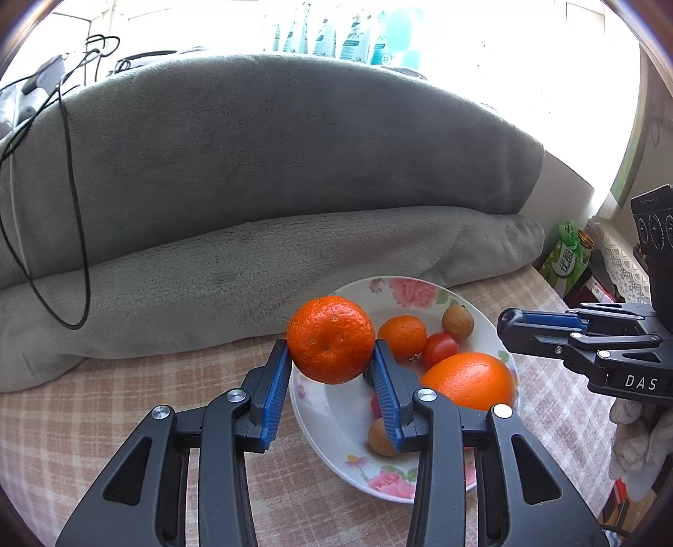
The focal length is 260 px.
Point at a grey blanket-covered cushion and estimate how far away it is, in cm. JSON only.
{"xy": [230, 283], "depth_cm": 16.5}
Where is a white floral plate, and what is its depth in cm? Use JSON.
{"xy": [335, 416], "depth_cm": 14.6}
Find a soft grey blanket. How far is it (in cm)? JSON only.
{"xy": [239, 189], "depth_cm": 16.7}
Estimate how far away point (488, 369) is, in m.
0.13
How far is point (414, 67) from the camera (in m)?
0.38
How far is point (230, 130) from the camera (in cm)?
13.6
